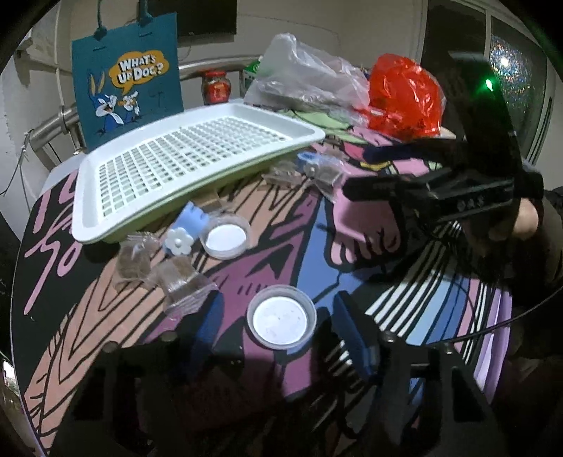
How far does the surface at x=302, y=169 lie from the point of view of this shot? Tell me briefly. 0.244 metres, roughly.
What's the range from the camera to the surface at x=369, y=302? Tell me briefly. It's 0.141 metres away.
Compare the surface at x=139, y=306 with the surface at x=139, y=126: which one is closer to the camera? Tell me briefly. Looks like the surface at x=139, y=306.
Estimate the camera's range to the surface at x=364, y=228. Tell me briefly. I'd estimate 0.192 metres.
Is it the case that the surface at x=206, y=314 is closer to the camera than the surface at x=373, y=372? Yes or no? no
